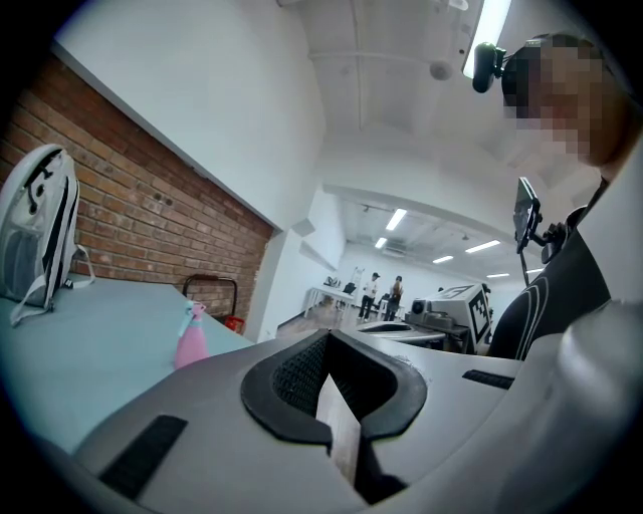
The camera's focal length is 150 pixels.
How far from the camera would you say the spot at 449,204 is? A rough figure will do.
1.4 meters
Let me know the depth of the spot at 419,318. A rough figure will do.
0.2 meters
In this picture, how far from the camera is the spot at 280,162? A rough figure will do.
1.2 meters
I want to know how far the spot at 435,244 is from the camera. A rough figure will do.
4.6 meters
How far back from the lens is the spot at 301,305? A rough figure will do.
3.4 meters
